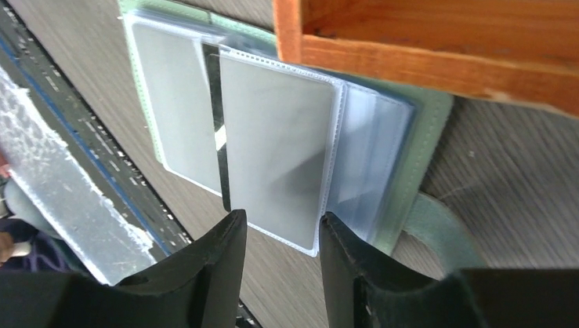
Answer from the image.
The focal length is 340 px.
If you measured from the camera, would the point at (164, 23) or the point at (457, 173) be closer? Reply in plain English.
Of the two, the point at (164, 23) and the point at (457, 173), the one nearest the camera is the point at (457, 173).
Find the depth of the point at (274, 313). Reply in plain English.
From where the picture was taken, the point at (274, 313) is about 260 millimetres away.
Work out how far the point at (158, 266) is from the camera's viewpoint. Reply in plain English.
Relative to the camera, the point at (158, 266) sits at a depth of 84 millimetres.
